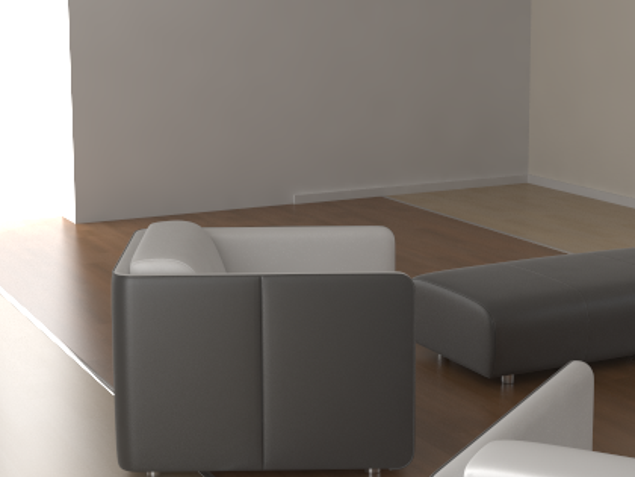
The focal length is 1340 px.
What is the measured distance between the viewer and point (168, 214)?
338 inches

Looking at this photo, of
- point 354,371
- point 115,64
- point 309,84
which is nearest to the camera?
point 354,371

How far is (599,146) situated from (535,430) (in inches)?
256

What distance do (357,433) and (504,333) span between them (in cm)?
105

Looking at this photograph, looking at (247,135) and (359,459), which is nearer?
(359,459)

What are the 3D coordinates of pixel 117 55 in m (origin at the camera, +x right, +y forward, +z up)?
(-1.24, 8.25, 1.13)

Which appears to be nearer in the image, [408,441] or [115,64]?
[408,441]

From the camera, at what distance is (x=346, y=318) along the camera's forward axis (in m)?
4.02

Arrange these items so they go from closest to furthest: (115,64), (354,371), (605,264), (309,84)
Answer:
1. (354,371)
2. (605,264)
3. (115,64)
4. (309,84)

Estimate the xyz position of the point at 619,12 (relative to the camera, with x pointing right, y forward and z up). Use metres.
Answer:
(1.97, 8.70, 1.47)

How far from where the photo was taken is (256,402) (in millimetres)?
4071

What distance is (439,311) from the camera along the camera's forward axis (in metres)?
5.25

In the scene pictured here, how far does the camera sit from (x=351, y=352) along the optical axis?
4.04 metres

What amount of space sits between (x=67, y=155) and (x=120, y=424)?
4511 millimetres

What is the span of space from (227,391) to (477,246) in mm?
3748

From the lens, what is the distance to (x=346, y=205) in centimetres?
892

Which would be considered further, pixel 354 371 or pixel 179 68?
pixel 179 68

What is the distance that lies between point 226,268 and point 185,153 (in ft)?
13.0

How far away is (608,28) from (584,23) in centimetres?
26

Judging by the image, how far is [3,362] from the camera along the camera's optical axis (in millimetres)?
5419

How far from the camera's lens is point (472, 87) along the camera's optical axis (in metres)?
9.45

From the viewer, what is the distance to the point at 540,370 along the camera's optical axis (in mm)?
5279

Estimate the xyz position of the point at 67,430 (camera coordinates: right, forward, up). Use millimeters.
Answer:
(-858, 4626, -656)
